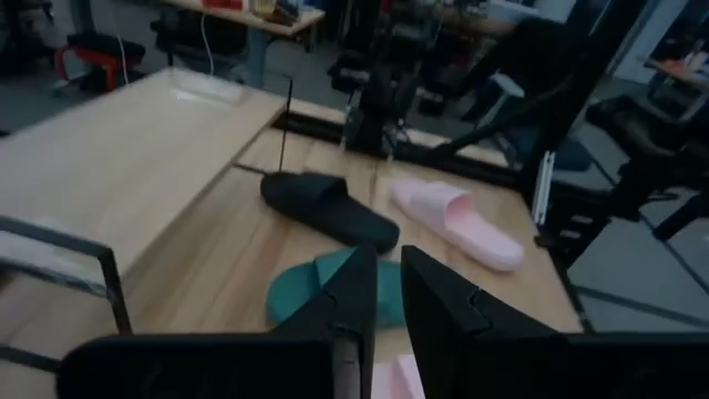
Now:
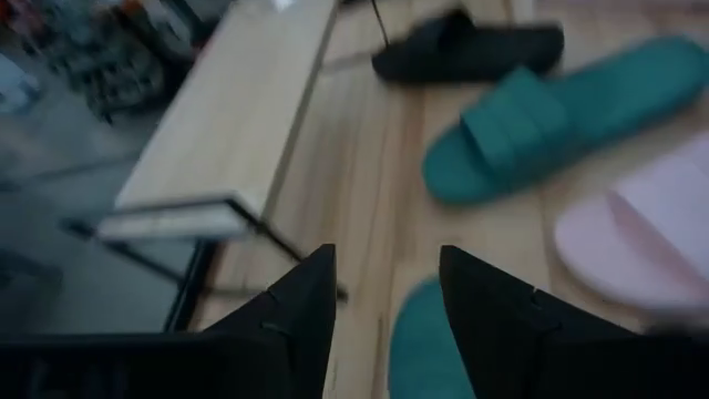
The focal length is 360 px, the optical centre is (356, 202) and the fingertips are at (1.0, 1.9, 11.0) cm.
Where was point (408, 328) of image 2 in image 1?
out of view
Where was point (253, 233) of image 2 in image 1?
[105, 296]
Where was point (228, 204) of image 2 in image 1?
[98, 260]
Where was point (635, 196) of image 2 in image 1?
[407, 368]
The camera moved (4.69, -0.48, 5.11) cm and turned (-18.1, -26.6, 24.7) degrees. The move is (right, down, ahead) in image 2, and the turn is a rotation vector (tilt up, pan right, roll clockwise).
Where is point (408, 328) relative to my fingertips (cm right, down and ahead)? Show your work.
Match in image 1: out of view, so can't triangulate
Estimated depth ≈ 29.7 cm
Right of the camera = (x - centre x) × depth / focal length = (408 - 356) × 29.7 / 360 = 4.3 cm
Down from the camera = (y - centre y) × depth / focal length = (328 - 202) × 29.7 / 360 = 10.4 cm
Offset = (right, down, depth) - fingertips = (4.3, 10.4, 29.7) - (1.0, 1.9, 11.0) = (3.3, 8.5, 18.7) cm
Between the fingers? no
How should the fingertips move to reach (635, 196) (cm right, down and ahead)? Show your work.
Match in image 1: (407, 368)
Lens distortion: small, but the parallax is too slight for a reliable depth
Estimated depth ≈ 25.3 cm
Right of the camera ≈ 19.9 cm
Down from the camera ≈ -0.4 cm
Offset = (right, down, depth) - fingertips = (19.9, -0.4, 25.3) - (1.0, 1.9, 11.0) = (18.9, -2.3, 14.3) cm
Between the fingers? no
